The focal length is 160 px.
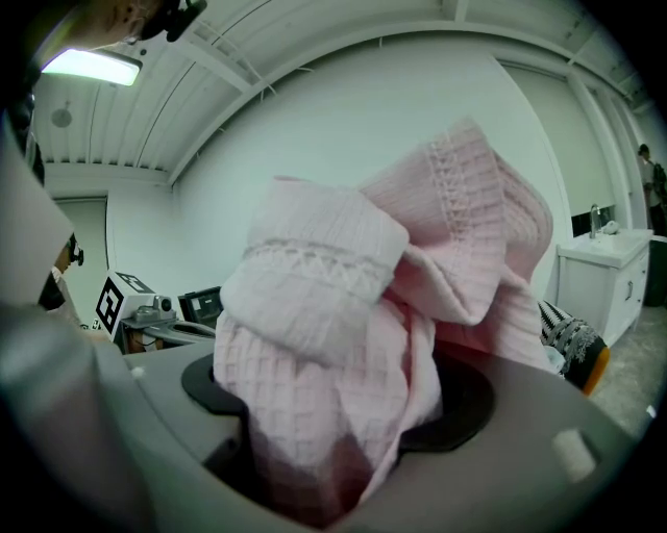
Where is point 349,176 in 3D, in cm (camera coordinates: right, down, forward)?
(9.6, -55.2, 91.2)

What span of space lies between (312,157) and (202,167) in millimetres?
1575

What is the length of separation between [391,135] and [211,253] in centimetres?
199.5

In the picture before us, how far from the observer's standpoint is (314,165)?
0.97 metres

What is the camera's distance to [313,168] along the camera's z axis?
3.201 ft

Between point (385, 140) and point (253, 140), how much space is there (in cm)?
112.7

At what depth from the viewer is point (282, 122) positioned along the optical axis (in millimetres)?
981

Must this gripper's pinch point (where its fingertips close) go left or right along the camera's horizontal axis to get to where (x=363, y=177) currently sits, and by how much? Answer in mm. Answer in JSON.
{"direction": "right", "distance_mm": 184}

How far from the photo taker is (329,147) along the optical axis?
91.2cm

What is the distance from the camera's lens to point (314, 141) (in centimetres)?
93.6

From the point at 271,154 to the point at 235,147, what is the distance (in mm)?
555

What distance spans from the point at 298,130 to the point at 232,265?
4.359ft

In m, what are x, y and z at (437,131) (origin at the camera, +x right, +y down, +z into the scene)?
(0.616, -0.795, 0.673)

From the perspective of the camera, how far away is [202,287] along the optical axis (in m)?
1.68

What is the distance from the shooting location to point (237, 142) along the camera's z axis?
116.4cm

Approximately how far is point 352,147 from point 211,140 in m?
1.80

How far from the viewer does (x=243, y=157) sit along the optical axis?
1.16m

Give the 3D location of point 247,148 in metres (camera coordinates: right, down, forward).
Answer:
(-0.788, -1.055, 1.133)

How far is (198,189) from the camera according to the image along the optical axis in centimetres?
147.2

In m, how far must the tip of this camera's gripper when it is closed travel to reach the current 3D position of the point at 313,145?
1.23
